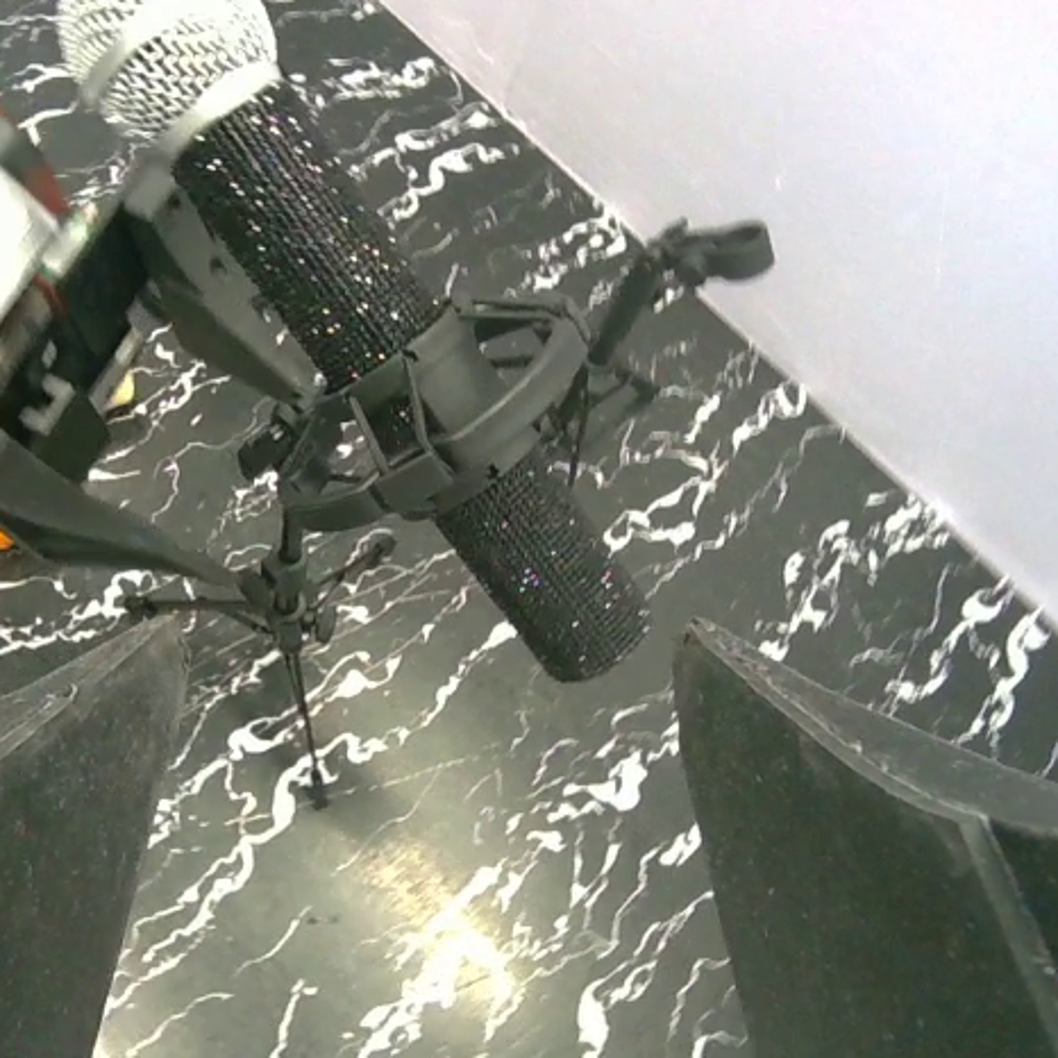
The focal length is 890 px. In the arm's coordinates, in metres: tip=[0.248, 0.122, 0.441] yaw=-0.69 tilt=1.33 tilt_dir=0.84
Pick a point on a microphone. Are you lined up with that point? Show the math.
Microphone: at (169, 48)
Going straight down, the gripper lands at: (321, 873)
Gap right in the image: about -0.067 m
Gap up in the image: about 0.168 m
Image right, in the arm's axes = (cos(yaw), sin(yaw)) = (cos(-0.69), sin(-0.69)) = (0.771, -0.637)
Image up, in the arm's axes = (-sin(yaw), cos(yaw)) = (0.637, 0.771)
Move = gap right * image right + gap up * image up = -0.067 * (0.771, -0.637) + 0.168 * (0.637, 0.771) = (0.055, 0.172) m
Target = tip + move = (0.248, 0.122) + (0.055, 0.172) = (0.303, 0.294) m
Distance to move = sqrt(0.055^2 + 0.172^2) = 0.181 m
Lined up (within 0.02 m)? 0.181 >= 0.02, so no
